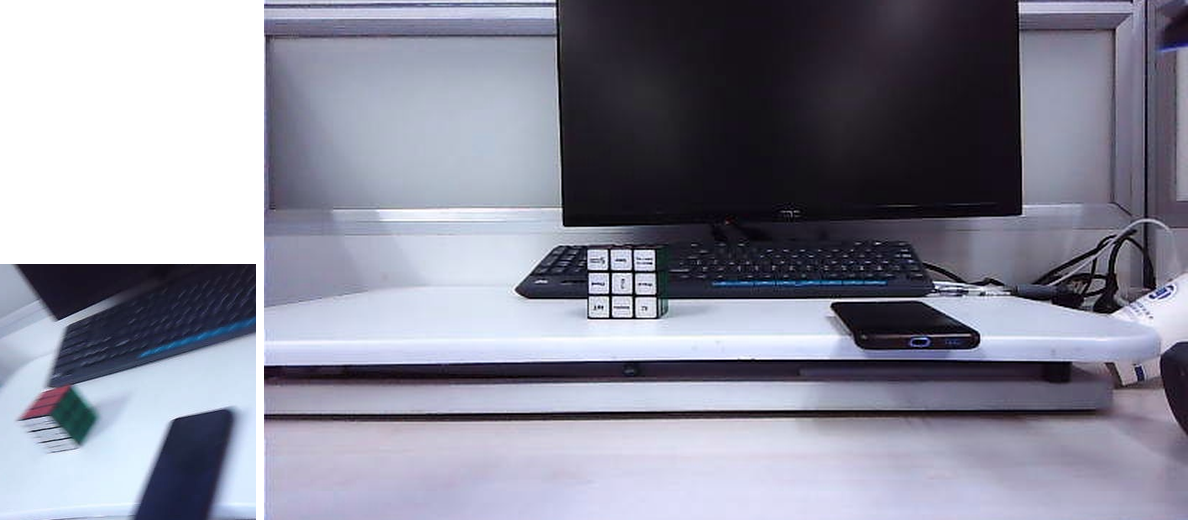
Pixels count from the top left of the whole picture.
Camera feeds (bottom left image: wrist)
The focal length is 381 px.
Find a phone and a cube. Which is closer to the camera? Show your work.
Phone: at (180, 481), depth ≈ 32.0 cm
Cube: at (60, 417), depth ≈ 44.8 cm
Depths: 32.0 < 44.8
Answer: phone
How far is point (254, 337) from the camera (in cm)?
47.2
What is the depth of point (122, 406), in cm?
50.3
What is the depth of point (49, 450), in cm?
49.2
